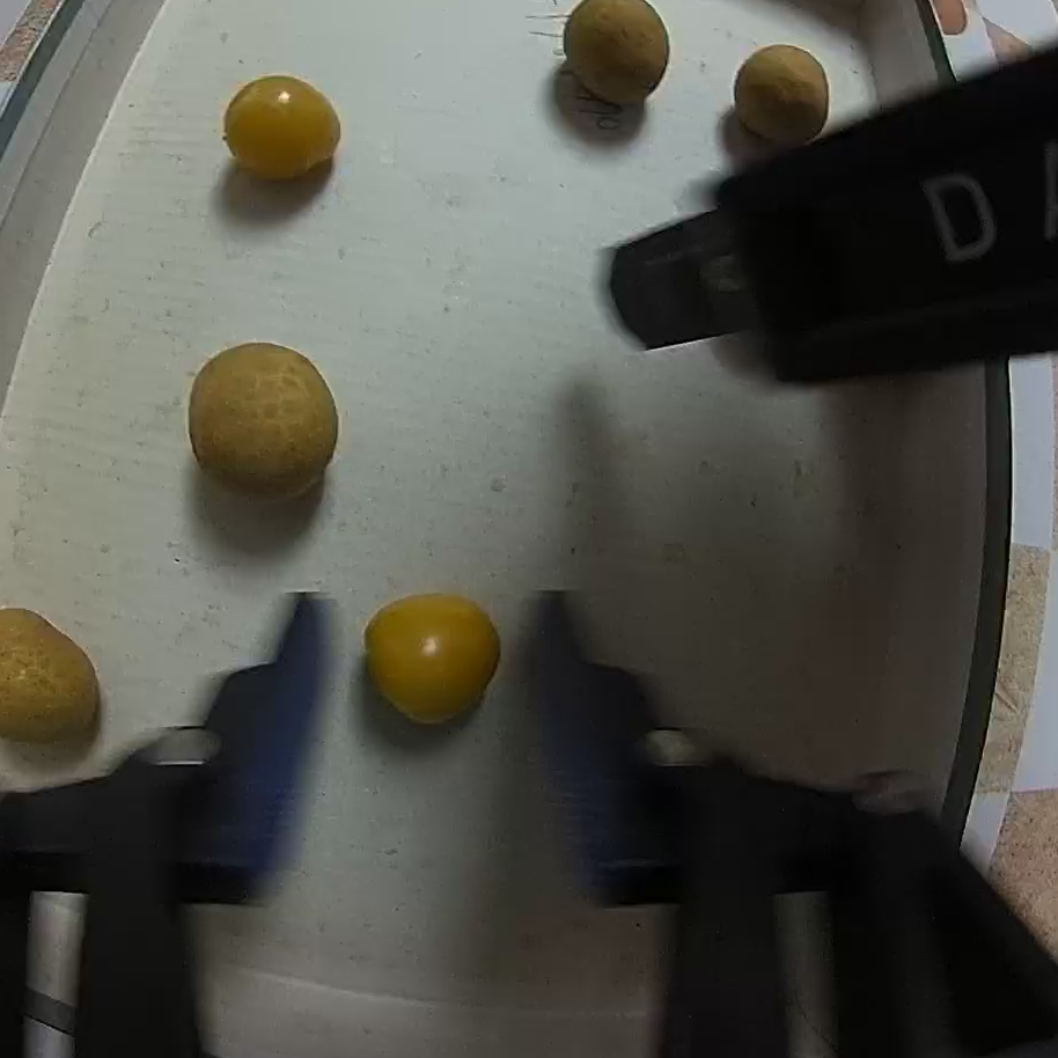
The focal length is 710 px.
Q: If the robot clears objects from right to left in the image, which does it pick first, the yellow cherry tomato at 433,648 or the tan fruit at 259,413?
[A] the yellow cherry tomato [B] the tan fruit
A: A
Q: If the photo were cut vertically halfway between the yellow cherry tomato at 433,648 and the tan fruit at 259,413, would the yellow cherry tomato at 433,648 be on the right or left piece?
[A] left [B] right
A: B
Q: If the image is split into two equal columns numbered 0 and 1 from the right, which holds the white tray at 780,555, column 1 or column 0?
[A] column 0 [B] column 1
A: A
